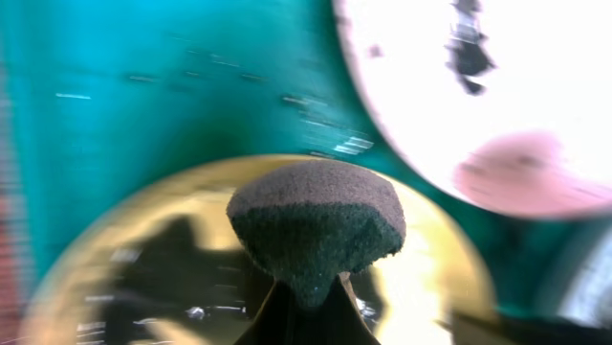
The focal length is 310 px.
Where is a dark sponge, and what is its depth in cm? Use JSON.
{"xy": [316, 216], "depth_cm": 7.8}
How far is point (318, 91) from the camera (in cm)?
12.9
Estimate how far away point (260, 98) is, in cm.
12.7
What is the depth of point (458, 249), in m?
0.137
